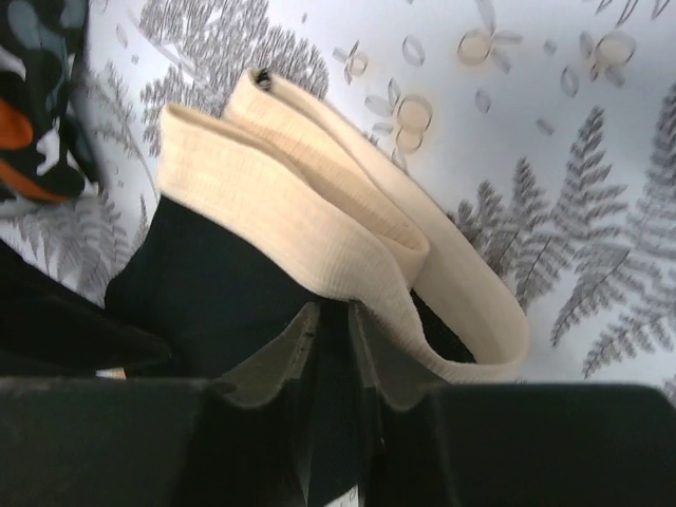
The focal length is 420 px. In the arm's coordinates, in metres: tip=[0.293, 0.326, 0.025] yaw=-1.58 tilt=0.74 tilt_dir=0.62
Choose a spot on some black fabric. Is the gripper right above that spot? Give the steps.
Black fabric: pixel (198, 287)
Going straight down, the gripper lands at: (335, 311)
Gap right in the picture ≈ -0.073 m
Gap up in the picture ≈ -0.006 m (measured parallel to the ground, though from here the point appears above the landing spot)
Picture right, in the arm's axes = (cos(yaw), sin(yaw)) = (cos(-1.58), sin(-1.58)) = (-0.009, -1.000)
Picture up, in the arm's axes = (-sin(yaw), cos(yaw)) = (1.000, -0.009)
Move = gap right × picture right + gap up × picture up = -0.073 × (-0.009, -1.000) + (-0.006) × (1.000, -0.009) = (-0.005, 0.073) m
Goal = tip + move = (0.293, 0.326) + (-0.005, 0.073) = (0.288, 0.399) m
Distance to move = √((-0.005)² + 0.073²) = 0.073 m
Lined up (within 0.02 m)? 0.073 ≥ 0.02, so no
